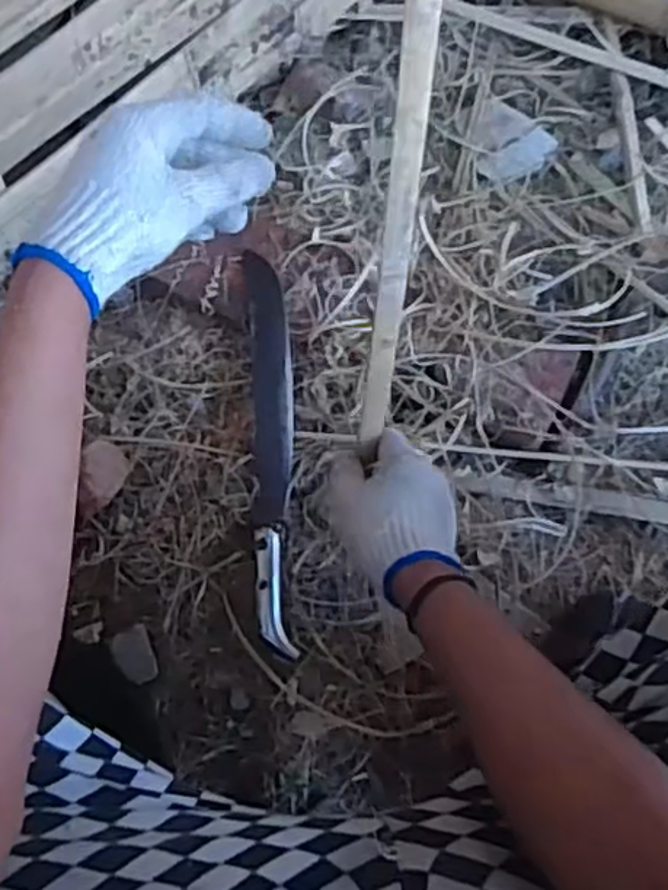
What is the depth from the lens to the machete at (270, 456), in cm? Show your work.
Opposite edges: (265, 259), (280, 656)
Physical span across the line of sight ≈ 38.4 cm
Span in pixels = sqrt((280 - 265)^2 + (656 - 259)^2) = 397 px
Focal length ≈ 870 px
Depth = focal length * physical span / span in pixels = 870 * 38.4 / 397 = 84.2 cm
